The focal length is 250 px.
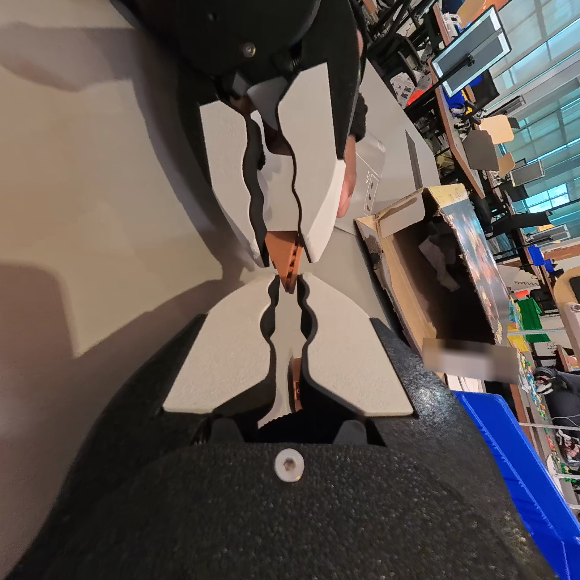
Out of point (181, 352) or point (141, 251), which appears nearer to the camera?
point (181, 352)

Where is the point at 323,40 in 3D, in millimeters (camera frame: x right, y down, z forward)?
(15, -111, 111)

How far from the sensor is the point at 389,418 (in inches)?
2.47

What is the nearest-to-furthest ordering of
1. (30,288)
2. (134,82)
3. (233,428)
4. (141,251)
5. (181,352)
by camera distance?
(233,428), (181,352), (30,288), (141,251), (134,82)

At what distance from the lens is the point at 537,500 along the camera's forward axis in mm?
260

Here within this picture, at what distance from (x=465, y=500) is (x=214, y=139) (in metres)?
0.170

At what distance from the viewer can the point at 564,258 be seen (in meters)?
5.005

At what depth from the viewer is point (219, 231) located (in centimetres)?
19.0

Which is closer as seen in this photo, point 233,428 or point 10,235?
point 233,428

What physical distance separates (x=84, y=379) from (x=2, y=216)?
84mm

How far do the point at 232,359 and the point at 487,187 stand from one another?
4.928 meters

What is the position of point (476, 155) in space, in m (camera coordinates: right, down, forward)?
(1.594, -1.149, 2.138)

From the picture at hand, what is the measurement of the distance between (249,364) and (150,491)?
1.41 inches

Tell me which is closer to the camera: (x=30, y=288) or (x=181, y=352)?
(x=181, y=352)

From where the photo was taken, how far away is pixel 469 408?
0.710 ft

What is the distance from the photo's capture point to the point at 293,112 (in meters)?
0.122

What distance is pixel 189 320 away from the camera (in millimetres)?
158

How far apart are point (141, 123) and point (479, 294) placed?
41.0cm

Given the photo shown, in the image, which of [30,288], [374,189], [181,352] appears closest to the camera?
[181,352]

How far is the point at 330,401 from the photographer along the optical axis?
6.7 centimetres

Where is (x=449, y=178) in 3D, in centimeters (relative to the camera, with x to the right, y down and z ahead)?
(142.2, -99.3, 223.1)

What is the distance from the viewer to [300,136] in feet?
0.405

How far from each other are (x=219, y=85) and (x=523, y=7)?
790.7cm
